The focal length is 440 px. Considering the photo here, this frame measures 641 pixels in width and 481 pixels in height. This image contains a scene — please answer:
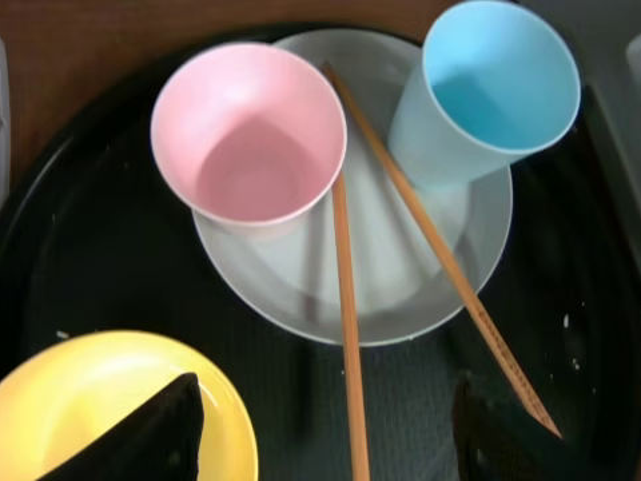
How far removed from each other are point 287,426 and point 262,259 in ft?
0.301

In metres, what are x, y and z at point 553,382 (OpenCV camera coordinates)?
(0.139, 0.085, 0.253)

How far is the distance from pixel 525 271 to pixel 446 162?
10.2 cm

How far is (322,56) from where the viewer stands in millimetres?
269

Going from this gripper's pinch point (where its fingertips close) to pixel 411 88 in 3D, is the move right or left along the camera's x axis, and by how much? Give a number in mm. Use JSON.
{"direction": "right", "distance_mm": 42}

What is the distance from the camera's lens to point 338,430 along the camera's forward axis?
23.5cm

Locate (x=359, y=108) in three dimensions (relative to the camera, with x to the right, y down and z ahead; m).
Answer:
(0.025, -0.082, 0.270)

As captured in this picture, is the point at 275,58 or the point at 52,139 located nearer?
the point at 275,58

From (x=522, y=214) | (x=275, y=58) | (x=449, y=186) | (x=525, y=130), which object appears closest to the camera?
(x=275, y=58)

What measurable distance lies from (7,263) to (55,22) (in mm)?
155

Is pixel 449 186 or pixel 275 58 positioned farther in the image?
pixel 449 186

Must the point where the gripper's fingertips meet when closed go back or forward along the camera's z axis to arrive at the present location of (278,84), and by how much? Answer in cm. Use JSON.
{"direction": "forward", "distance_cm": 8.8}

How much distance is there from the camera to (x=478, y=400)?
7.9 cm

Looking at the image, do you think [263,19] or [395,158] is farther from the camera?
[263,19]

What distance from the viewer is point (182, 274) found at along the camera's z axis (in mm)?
243

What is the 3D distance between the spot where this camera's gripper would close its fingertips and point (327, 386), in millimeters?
152

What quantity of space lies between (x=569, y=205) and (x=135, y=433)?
0.926 feet

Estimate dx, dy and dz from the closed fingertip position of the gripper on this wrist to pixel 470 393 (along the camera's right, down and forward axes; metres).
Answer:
(0.028, -0.004, -0.012)

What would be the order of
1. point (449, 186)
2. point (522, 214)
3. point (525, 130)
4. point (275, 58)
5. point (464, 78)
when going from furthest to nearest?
1. point (522, 214)
2. point (449, 186)
3. point (464, 78)
4. point (525, 130)
5. point (275, 58)

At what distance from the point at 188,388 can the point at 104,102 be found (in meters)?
0.209

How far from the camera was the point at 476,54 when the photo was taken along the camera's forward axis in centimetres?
21.9

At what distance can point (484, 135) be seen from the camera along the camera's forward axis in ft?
0.781

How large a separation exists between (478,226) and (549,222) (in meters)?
0.052

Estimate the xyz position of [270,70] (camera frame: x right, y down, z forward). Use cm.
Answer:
(-2.1, -7.0, 17.9)

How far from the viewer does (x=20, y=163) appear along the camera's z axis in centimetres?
24.6

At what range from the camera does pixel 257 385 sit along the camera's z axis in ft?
0.773

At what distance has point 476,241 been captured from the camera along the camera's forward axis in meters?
0.259
